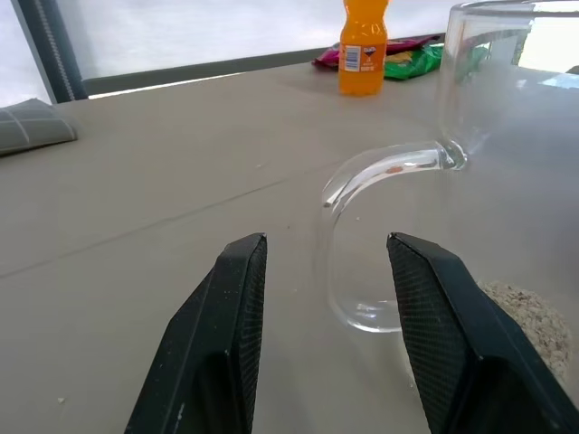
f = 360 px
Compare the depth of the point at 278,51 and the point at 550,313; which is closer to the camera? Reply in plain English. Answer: The point at 550,313, by the look of it.
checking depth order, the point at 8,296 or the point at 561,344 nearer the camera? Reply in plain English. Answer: Closer: the point at 561,344
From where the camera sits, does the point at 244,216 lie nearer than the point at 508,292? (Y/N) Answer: N
